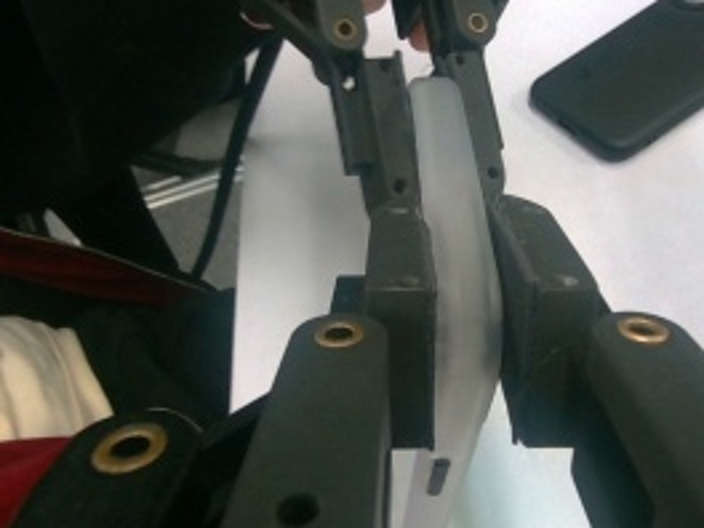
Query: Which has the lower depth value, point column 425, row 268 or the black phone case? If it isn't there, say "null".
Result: Point column 425, row 268.
